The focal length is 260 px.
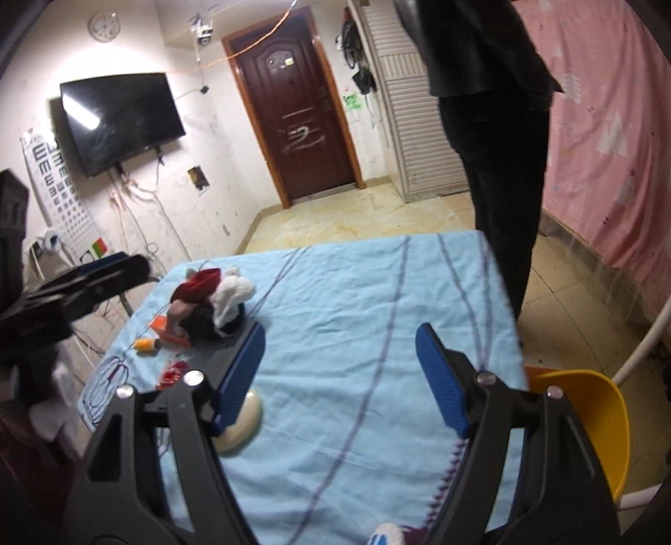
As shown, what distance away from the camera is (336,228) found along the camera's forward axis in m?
2.10

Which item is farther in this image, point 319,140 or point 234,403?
point 319,140

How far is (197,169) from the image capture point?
1.73 m

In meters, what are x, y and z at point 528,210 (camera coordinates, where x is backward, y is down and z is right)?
(-0.534, -0.140, 0.492)

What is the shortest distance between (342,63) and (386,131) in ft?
2.97

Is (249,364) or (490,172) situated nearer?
(249,364)

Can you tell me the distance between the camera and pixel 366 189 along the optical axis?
103.64 inches

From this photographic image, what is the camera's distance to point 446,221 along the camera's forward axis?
176.6 cm

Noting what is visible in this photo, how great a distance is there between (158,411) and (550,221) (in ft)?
5.86

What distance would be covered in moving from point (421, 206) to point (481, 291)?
1.95 m

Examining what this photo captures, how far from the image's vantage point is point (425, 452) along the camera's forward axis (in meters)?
0.13

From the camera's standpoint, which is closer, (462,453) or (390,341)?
(462,453)

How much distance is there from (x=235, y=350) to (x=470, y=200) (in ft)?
7.24

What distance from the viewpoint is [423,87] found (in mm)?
1562

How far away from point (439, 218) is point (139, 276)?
1.93m

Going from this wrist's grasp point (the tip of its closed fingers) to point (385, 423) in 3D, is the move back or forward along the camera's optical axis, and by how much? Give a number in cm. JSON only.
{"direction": "forward", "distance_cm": 3.0}

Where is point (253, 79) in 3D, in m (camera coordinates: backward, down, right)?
(-2.040, -1.901, -0.903)

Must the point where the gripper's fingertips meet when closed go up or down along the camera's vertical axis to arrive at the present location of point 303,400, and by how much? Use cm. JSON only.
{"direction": "down", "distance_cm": 7.7}

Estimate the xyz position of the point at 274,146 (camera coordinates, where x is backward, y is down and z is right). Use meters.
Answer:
(-2.478, -1.243, -0.699)

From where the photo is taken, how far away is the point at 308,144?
250.3 cm

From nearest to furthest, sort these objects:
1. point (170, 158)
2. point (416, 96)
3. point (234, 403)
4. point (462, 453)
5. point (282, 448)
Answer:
point (234, 403)
point (462, 453)
point (282, 448)
point (170, 158)
point (416, 96)

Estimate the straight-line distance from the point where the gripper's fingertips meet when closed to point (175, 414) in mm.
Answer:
91

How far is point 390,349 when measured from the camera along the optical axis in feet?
0.70

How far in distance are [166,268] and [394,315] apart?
1470 mm

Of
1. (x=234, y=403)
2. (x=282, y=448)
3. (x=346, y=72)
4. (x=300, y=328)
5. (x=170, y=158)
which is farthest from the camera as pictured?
(x=346, y=72)

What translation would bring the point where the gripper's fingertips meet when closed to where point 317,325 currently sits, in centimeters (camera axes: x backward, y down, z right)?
(-13.0, 2.7, -2.5)

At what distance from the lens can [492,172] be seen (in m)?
0.53
